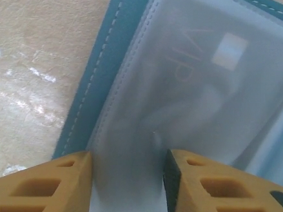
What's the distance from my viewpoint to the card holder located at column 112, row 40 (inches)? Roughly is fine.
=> I'd say 4in.
